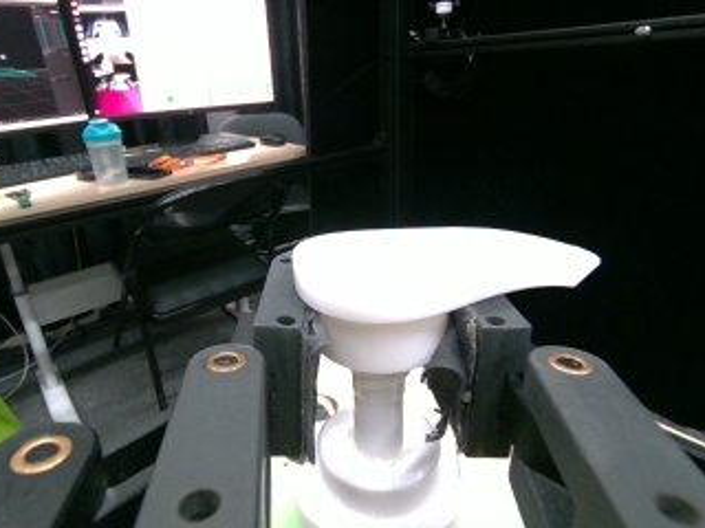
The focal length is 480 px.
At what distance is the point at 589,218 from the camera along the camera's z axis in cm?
122.4

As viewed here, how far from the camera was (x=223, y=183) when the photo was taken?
109.8 cm

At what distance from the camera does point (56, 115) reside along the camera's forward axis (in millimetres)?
1374

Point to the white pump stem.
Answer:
[380,412]

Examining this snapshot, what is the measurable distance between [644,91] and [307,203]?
1.360 meters

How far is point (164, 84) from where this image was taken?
1.512 meters

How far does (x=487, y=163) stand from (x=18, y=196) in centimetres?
122.2

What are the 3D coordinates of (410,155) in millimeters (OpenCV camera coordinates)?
(181, -343, 1516)

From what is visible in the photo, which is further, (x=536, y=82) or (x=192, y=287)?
(x=192, y=287)

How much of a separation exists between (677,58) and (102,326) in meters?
2.077

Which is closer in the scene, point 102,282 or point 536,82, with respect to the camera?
point 536,82

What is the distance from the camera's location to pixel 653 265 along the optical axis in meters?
1.150

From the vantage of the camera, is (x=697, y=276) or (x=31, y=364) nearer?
(x=697, y=276)

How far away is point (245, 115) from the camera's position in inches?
86.33

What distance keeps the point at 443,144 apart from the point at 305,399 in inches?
57.68

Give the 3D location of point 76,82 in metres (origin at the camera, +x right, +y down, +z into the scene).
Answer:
(-0.839, -0.551, 1.399)

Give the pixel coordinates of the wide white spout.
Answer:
(435,271)

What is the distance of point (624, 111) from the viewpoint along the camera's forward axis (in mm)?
1087

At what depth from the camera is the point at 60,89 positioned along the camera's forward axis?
1374 mm
